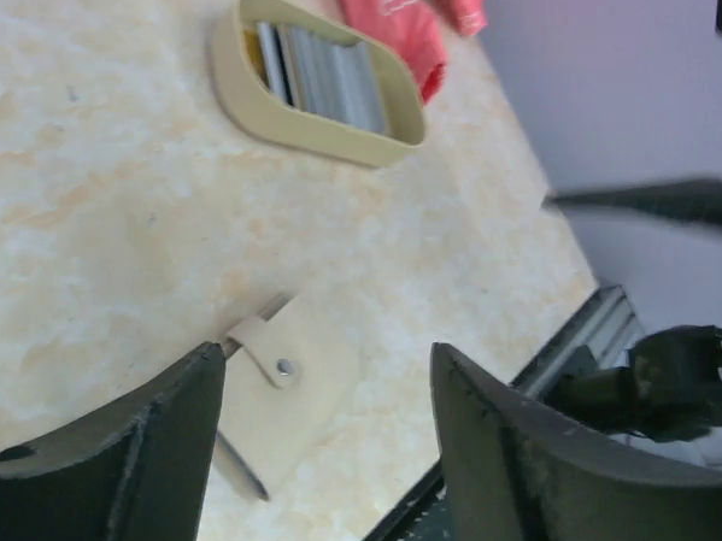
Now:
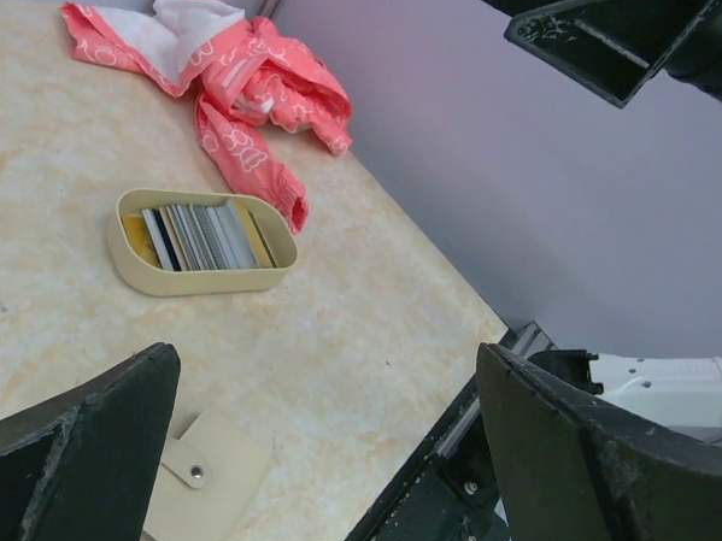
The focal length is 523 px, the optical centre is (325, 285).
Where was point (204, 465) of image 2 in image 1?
[291, 361]
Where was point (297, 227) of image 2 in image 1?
[424, 101]
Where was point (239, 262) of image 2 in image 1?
[360, 122]
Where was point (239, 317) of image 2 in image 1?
[343, 192]
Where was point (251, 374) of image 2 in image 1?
[348, 263]
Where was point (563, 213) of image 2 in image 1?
[707, 172]
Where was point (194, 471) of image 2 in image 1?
[280, 367]
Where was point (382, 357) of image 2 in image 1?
[480, 282]
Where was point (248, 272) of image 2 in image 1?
[368, 137]
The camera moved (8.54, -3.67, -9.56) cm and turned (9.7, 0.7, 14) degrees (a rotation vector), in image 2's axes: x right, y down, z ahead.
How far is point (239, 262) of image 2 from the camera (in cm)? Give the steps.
Match in image 1: (360, 122)
Lens distortion: small
Corrected for the turn = (360, 122) rotated by (-9.7, -0.7, -14) degrees = (324, 212)
Shift in x = 324 - 239 = 85 px
Pixels from centre = 324 - 325 = -1 px
Depth = (focal length * move right - pixels from centre * move ahead) / shift = (523 * 8.54 - (-1) * (-9.56)) / 85 = (4466.42 - 9.56) / 85 = 4456.86 / 85 = 52.4 cm
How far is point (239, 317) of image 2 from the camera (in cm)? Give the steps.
Match in image 1: (343, 192)
Lens distortion: small
Corrected for the turn = (343, 192) rotated by (-9.7, -0.7, -14) degrees = (324, 280)
Shift in x = 324 - 239 = 85 px
Pixels from centre = 324 - 325 = -1 px
Depth = (focal length * move right - pixels from centre * move ahead) / shift = (523 * 8.54 - (-1) * (-9.56)) / 85 = (4466.42 - 9.56) / 85 = 4456.86 / 85 = 52.4 cm
